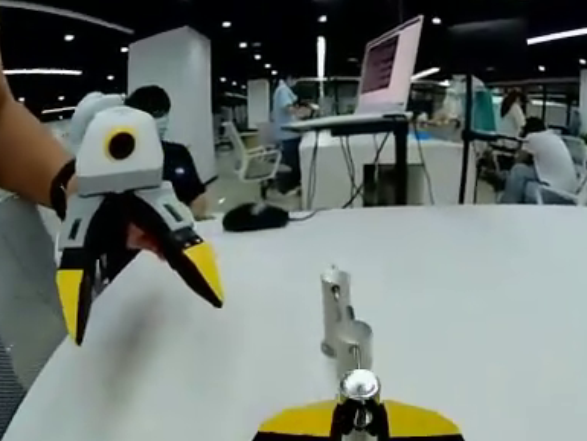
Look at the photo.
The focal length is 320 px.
Compare the depth of the point at (92, 356) and the point at (171, 437). Which is farther? Of the point at (92, 356) and the point at (171, 437), the camera is farther from the point at (92, 356).
What is the depth value of the point at (449, 406), in cm? The z-distance from the camera to the point at (449, 406) is 16.3 cm.
Given the point at (328, 232) and the point at (401, 209), return the one farther from the camera. Seen from the camera, of the point at (328, 232) and the point at (401, 209) the further one is the point at (401, 209).
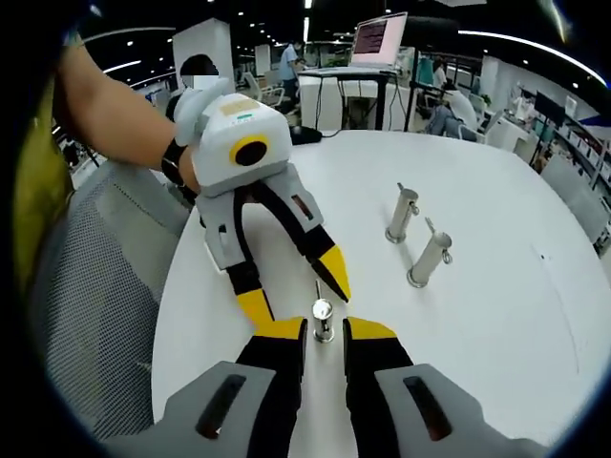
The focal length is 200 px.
Compare the depth of the point at (385, 128) and the point at (233, 67). Which is farther? Of the point at (385, 128) and the point at (233, 67), the camera is farther from the point at (233, 67).
What is the depth value of the point at (474, 343), in cm? The z-distance from the camera to the point at (474, 343) is 13.3 cm.
Given the point at (426, 307) and the point at (407, 367), return the one farther from the camera. Seen from the camera, of the point at (426, 307) and the point at (407, 367) the further one is the point at (426, 307).
